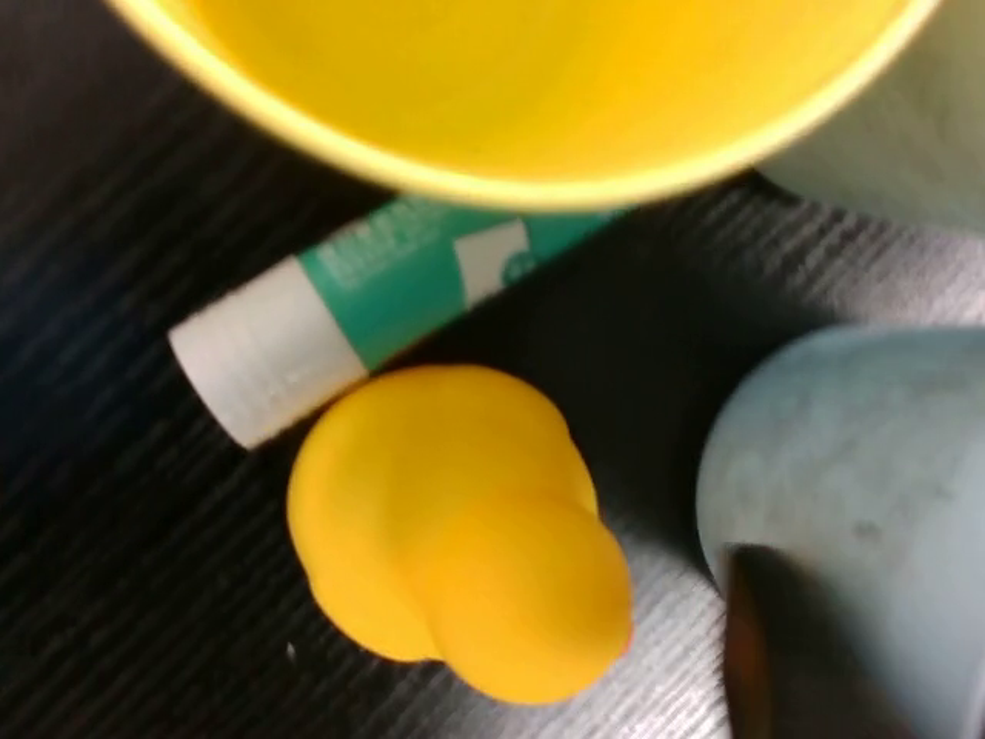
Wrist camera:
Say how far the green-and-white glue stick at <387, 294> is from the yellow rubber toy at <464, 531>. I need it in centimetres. 3.4 centimeters
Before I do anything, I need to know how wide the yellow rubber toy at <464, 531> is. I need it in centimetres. 4.3 centimeters
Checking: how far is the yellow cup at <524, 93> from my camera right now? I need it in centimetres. 13.9 centimeters
